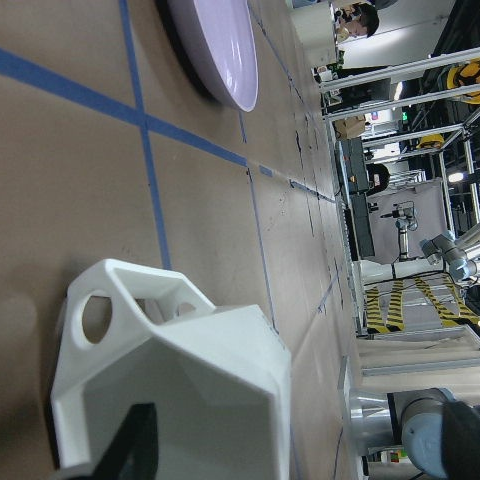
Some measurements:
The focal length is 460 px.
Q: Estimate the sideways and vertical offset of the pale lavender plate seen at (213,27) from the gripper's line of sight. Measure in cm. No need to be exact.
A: Left: 6 cm, then up: 23 cm.
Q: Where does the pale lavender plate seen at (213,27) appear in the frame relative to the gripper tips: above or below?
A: Above.
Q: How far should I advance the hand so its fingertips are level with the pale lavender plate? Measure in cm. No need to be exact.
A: 29 cm.
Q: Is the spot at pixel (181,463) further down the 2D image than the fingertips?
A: Yes.
